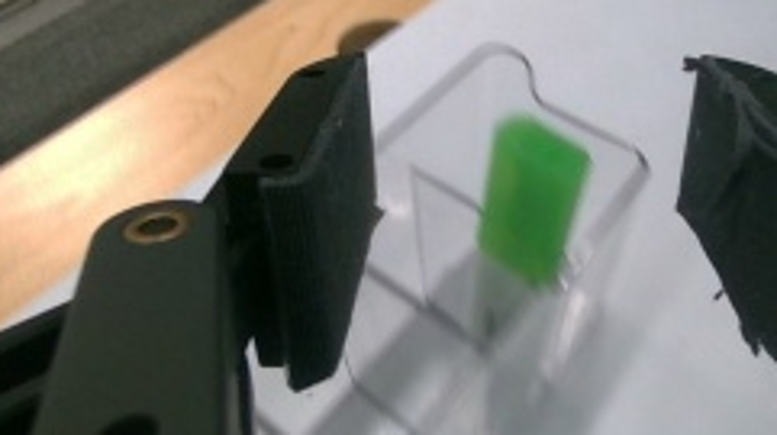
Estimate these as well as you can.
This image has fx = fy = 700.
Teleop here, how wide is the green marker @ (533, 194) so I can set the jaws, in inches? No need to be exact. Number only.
1

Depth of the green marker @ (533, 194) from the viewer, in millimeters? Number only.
168

